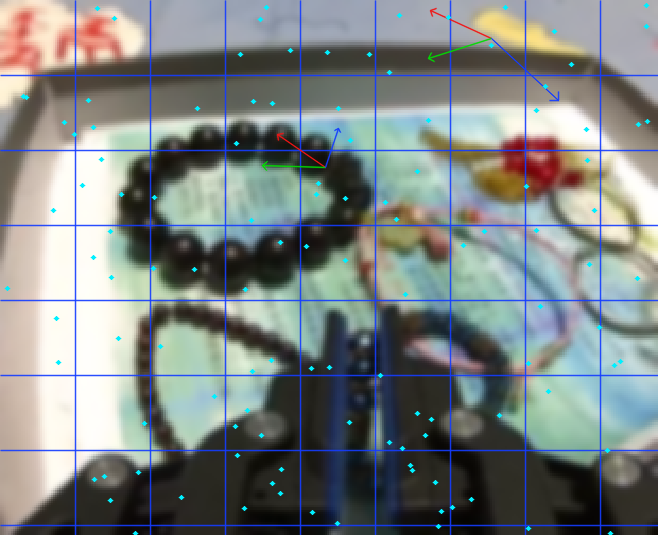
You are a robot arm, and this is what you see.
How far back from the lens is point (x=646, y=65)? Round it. 37 cm
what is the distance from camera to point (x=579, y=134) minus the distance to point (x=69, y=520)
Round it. 19 cm
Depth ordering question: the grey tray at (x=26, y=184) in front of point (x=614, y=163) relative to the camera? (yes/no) yes
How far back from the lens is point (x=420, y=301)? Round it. 17 cm
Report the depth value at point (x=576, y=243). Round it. 20 cm
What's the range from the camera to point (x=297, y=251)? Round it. 17 cm
